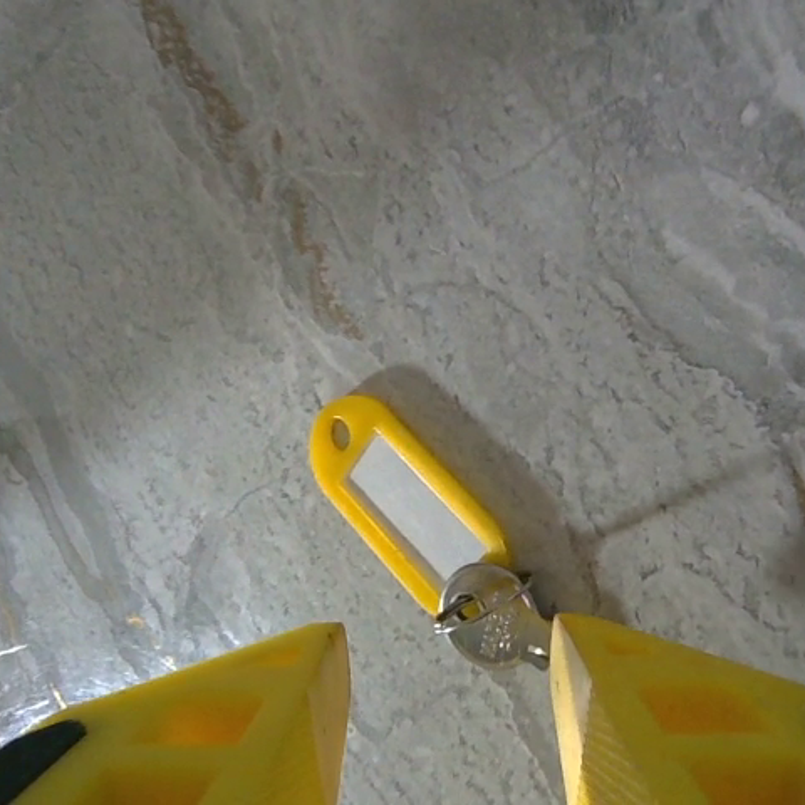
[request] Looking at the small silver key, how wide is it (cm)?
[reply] 1.8 cm
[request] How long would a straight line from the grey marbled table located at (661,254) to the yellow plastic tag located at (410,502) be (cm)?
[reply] 6.0 cm
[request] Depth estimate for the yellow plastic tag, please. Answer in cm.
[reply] 12.0 cm
